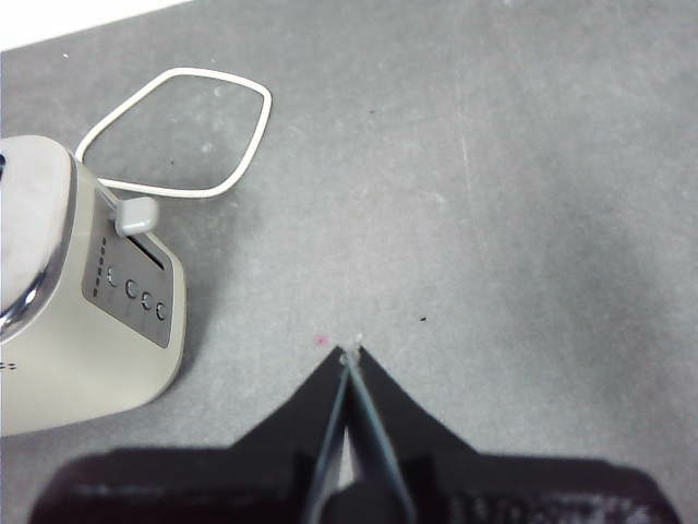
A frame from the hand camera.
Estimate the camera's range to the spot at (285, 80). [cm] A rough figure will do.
Roughly 57 cm.

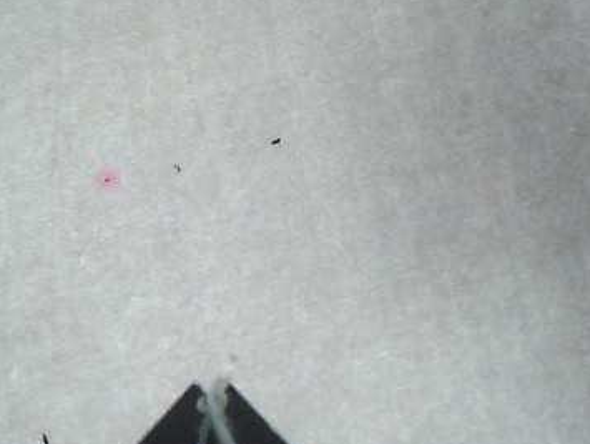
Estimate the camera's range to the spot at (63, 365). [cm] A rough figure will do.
Roughly 35 cm.

